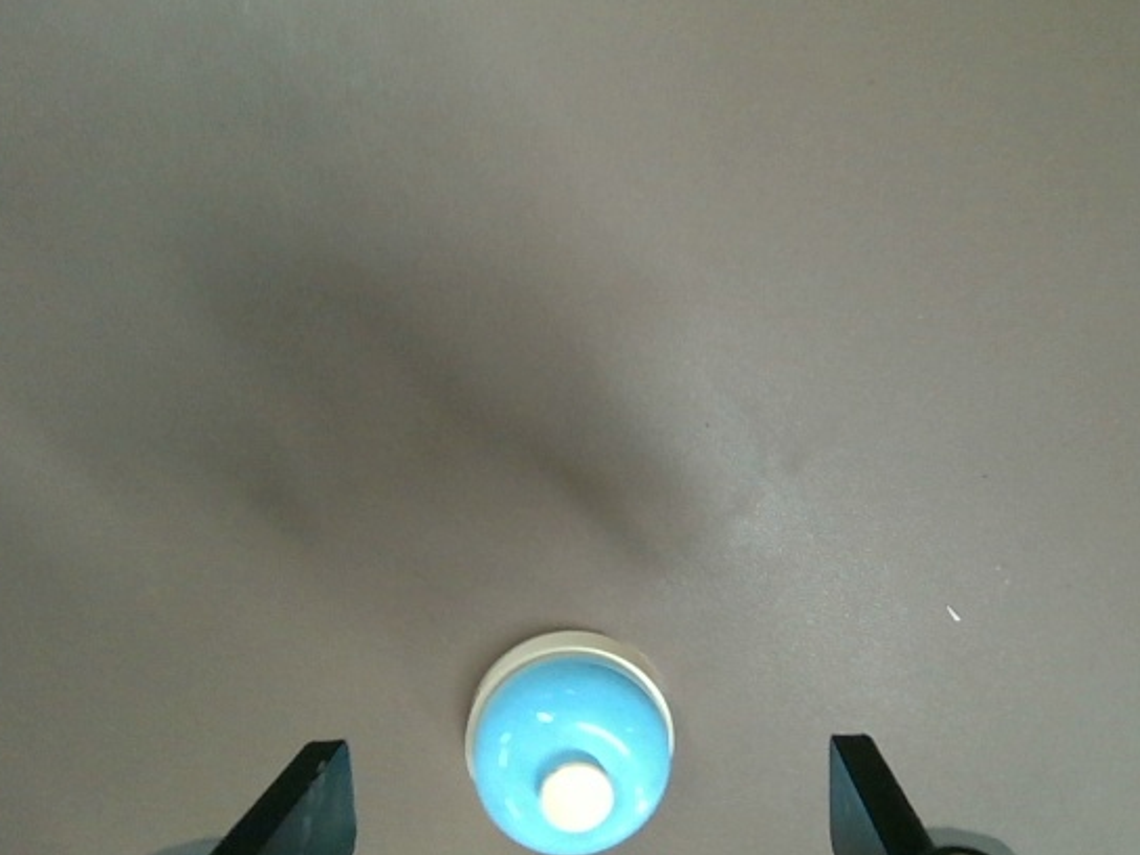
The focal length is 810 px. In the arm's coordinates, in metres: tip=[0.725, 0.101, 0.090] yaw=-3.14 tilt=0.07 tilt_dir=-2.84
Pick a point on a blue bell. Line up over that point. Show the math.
Blue bell: at (571, 742)
Spot straight below the gripper: (587, 617)
Offset right in the picture ≈ -0.005 m
Offset up in the picture ≈ -0.024 m
Picture right, in the arm's axes = (cos(yaw), sin(yaw)) = (cos(-3.14), sin(-3.14)) = (-1.000, -0.002)
Picture up, in the arm's axes = (-sin(yaw), cos(yaw)) = (0.002, -1.000)
Move = offset right * picture right + offset up * picture up = -0.005 * (-1.000, -0.002) + (-0.024) * (0.002, -1.000) = (0.005, 0.024) m
Target = tip + move = (0.725, 0.101) + (0.005, 0.024) = (0.730, 0.125) m
Distance to move = sqrt(0.005^2 + 0.024^2) = 0.025 m
Already lined up (within 0.02 m)? 0.025 >= 0.02, so no
